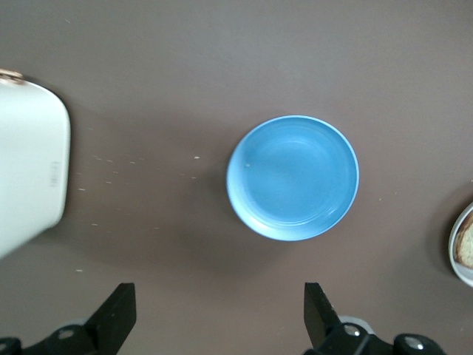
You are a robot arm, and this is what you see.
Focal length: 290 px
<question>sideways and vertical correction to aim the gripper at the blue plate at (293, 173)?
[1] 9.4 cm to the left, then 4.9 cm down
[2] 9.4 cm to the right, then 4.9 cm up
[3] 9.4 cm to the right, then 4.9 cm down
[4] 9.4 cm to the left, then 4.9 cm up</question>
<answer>[2] 9.4 cm to the right, then 4.9 cm up</answer>
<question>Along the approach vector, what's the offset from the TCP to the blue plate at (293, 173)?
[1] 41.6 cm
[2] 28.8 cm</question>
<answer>[2] 28.8 cm</answer>
